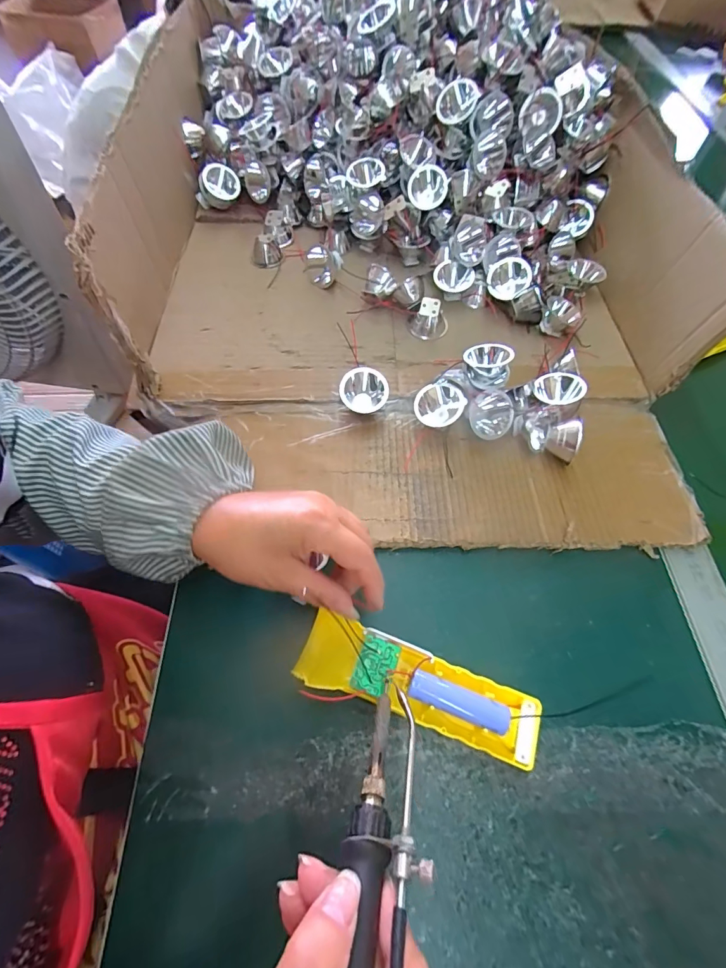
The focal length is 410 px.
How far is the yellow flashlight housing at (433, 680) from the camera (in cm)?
27.6
